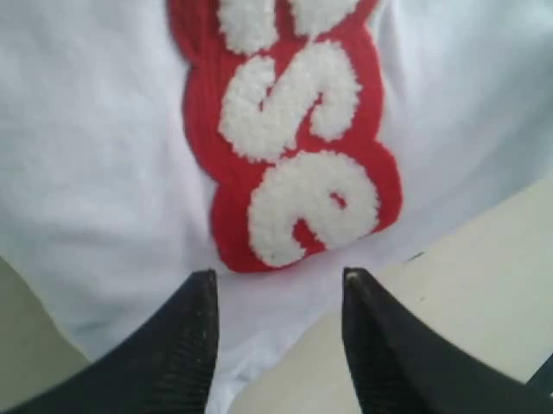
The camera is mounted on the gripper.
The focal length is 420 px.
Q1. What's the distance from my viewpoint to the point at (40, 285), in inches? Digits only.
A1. 4.5

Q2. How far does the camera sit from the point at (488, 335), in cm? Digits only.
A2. 29.2

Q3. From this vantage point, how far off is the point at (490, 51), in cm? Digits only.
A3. 17.5

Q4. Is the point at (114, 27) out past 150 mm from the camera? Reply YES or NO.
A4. NO

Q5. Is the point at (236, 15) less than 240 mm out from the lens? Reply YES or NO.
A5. YES

